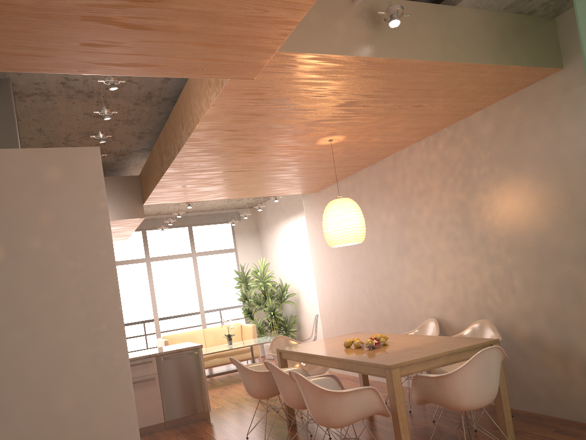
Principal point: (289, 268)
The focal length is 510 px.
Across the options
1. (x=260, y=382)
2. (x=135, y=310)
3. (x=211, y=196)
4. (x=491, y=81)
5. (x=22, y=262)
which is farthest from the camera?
(x=135, y=310)

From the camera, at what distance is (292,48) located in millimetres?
2937

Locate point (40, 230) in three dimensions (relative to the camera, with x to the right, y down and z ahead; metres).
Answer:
(-1.16, -0.18, 2.36)

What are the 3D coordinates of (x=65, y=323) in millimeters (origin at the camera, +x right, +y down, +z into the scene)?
(-1050, 254, 2370)

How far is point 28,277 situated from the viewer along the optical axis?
2325mm

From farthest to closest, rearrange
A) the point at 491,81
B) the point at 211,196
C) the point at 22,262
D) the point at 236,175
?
the point at 211,196
the point at 236,175
the point at 491,81
the point at 22,262

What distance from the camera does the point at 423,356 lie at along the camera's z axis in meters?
3.64

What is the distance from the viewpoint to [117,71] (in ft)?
8.13

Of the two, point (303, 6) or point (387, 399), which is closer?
point (303, 6)

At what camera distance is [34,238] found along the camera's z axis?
7.70 feet

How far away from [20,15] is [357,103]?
2.62 m

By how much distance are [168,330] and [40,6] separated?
31.5 feet

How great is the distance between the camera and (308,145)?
501cm

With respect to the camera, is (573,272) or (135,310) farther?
(135,310)

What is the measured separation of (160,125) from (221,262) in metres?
6.26

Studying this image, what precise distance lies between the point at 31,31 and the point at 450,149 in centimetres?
405

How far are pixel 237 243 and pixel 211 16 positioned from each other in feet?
32.1

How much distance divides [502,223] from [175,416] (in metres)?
4.14

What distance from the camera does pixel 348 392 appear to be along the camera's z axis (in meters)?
3.43

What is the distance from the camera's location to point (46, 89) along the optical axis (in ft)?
14.0

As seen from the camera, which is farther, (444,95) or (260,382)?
(260,382)

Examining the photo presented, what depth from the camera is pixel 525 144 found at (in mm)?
4279

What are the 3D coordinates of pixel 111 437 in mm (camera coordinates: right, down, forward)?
(-847, 804, 2408)
